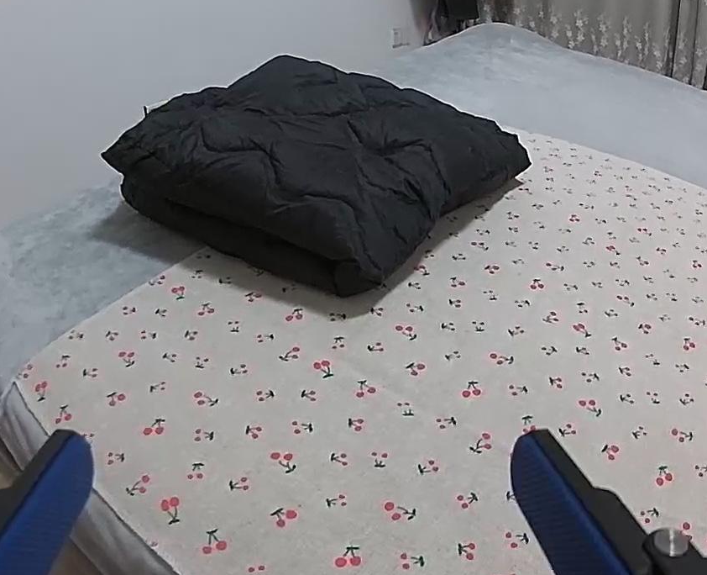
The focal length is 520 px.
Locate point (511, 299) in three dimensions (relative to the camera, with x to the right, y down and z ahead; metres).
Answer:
(0.123, 0.009, 0.385)

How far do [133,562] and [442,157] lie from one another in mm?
402

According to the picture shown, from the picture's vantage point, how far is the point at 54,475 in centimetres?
8.4

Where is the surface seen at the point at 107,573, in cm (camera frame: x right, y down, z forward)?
(-14.0, 16.8, 24.1)

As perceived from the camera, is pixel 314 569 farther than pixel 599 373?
No

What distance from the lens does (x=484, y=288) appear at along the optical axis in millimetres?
395

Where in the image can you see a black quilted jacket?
[321,176]

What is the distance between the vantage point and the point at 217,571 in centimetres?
21.3

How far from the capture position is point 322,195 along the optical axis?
1.253ft

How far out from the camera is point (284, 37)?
140.3 cm

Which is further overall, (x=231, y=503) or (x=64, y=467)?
(x=231, y=503)

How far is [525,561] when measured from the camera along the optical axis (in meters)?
0.22

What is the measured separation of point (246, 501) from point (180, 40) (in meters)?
1.19

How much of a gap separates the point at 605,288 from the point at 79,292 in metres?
0.44

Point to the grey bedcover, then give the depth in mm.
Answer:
(52, 260), 417 mm

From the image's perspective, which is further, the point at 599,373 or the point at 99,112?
the point at 99,112

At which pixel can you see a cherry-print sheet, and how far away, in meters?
[489, 403], 0.304 meters

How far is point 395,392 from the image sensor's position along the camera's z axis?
1.015 ft

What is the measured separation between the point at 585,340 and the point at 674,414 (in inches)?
3.46

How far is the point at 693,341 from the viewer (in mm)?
349
